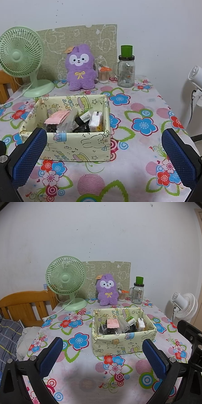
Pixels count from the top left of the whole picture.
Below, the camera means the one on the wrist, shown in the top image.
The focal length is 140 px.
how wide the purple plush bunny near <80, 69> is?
About 5.0 in

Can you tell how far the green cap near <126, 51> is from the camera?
About 22.6 in

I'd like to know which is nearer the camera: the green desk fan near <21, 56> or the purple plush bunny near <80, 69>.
The green desk fan

